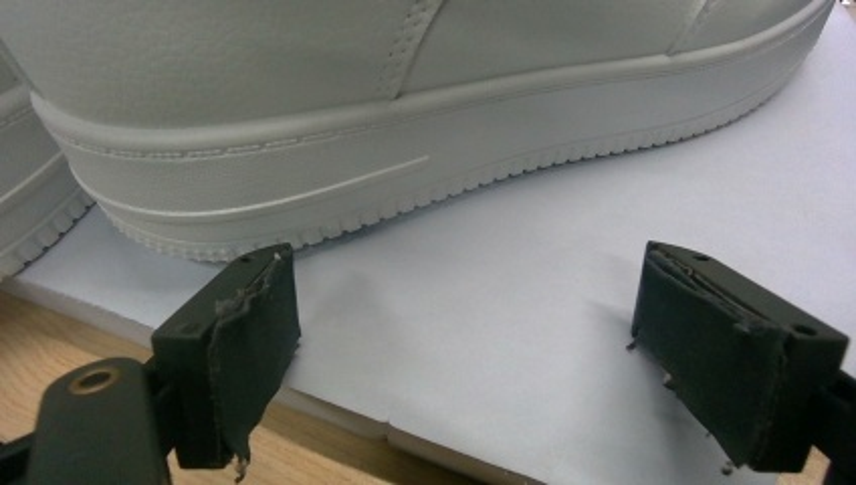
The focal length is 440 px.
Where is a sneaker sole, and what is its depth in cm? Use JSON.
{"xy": [293, 178], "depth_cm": 9.8}
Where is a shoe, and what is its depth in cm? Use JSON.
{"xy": [263, 124], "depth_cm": 8.9}
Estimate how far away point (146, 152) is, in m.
0.09
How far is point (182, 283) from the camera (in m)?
0.12
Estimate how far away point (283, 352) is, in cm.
8.2
